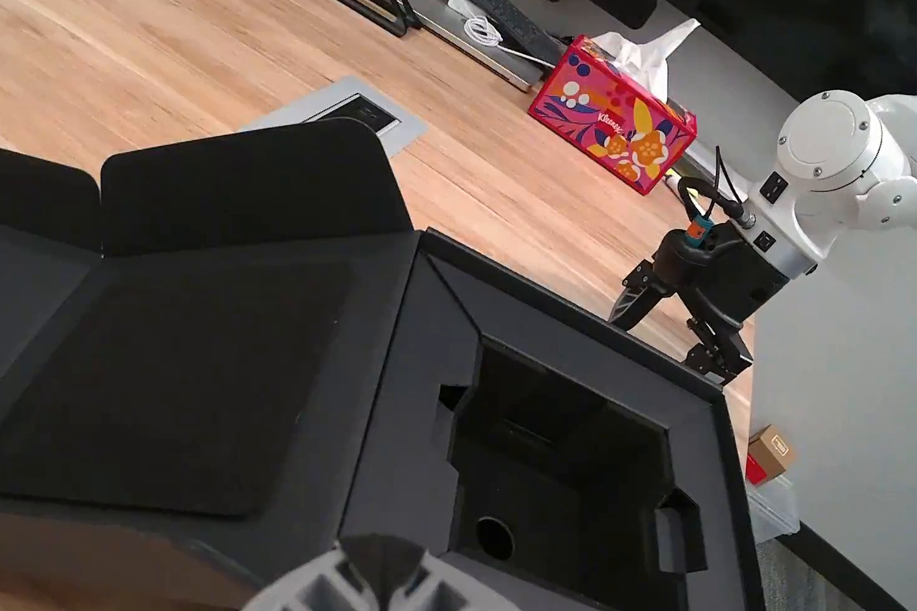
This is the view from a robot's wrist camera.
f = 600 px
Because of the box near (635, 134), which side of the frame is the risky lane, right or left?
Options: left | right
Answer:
right
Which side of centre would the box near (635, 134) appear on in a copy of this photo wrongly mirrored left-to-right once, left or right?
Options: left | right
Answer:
left
